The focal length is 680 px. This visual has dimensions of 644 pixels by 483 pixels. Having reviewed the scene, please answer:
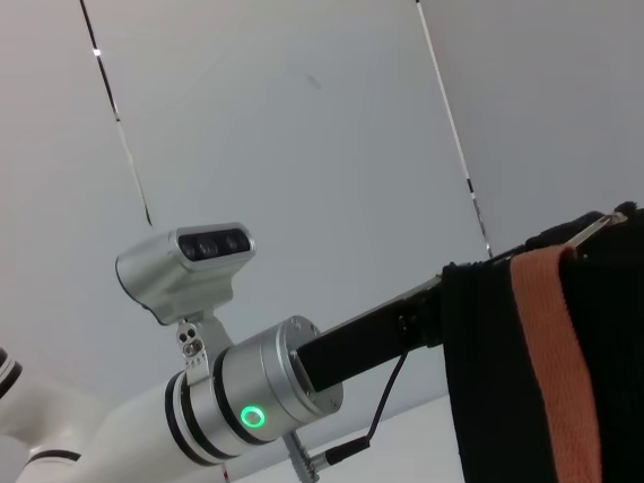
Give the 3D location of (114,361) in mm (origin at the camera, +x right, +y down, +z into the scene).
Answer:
(-237, 137, 787)

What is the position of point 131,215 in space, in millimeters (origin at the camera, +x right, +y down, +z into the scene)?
(-222, -30, 803)

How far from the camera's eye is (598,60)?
66.9 centimetres

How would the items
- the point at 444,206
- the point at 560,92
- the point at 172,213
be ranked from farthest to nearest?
1. the point at 444,206
2. the point at 172,213
3. the point at 560,92

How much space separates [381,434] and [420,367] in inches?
4.78

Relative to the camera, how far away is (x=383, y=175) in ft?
2.93

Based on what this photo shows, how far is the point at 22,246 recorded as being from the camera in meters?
0.77

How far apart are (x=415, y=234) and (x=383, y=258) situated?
5.5cm

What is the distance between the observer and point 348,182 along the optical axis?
0.88 m

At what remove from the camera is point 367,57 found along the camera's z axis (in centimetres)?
89.9

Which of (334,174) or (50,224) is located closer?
(50,224)

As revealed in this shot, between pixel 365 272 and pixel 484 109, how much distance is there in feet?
0.83

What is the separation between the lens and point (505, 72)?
2.627 feet

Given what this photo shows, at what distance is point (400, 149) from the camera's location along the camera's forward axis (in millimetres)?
903

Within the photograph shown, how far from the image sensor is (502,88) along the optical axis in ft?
2.68

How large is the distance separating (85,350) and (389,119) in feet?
1.54

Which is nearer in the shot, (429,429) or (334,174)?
(429,429)

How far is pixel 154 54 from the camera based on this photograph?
824mm

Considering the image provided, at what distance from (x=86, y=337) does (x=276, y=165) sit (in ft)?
0.99

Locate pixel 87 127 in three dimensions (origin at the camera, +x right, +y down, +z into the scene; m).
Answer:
(-0.269, -0.131, 0.798)

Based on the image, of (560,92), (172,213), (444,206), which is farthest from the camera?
(444,206)

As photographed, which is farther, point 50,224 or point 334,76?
point 334,76

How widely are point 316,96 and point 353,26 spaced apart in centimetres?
10.7
